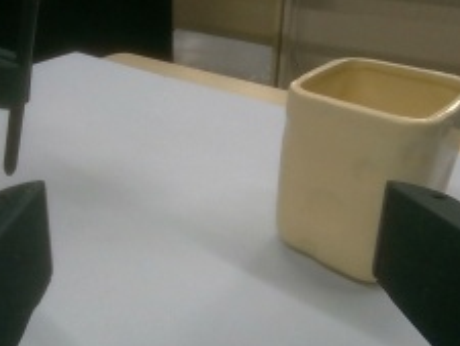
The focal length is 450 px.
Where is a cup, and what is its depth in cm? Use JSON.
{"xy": [366, 162], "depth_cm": 23.0}
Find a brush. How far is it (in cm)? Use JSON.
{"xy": [23, 54], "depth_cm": 21.6}
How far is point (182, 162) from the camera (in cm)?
40.5
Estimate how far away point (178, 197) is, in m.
0.36
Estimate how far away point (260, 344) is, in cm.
23.9
